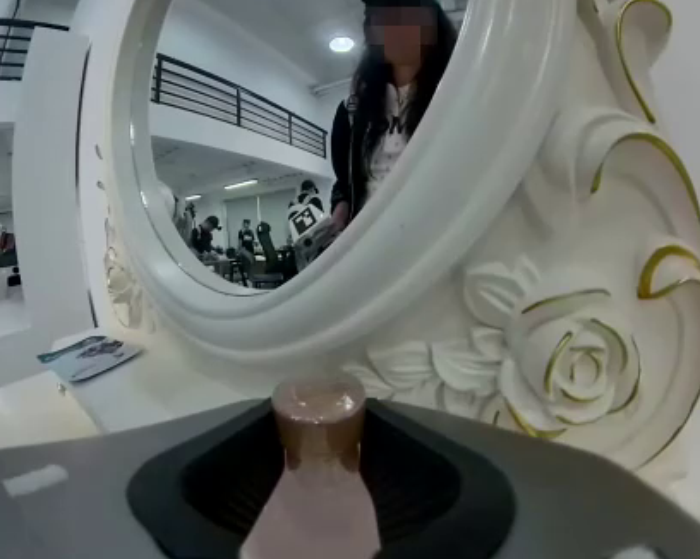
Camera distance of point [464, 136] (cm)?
9.2 cm
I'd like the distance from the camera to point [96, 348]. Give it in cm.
26.5 cm
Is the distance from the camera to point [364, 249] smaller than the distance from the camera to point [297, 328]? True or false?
true
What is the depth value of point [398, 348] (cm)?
13.5 cm
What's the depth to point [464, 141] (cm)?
9.2 cm
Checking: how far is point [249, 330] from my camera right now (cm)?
16.7 cm
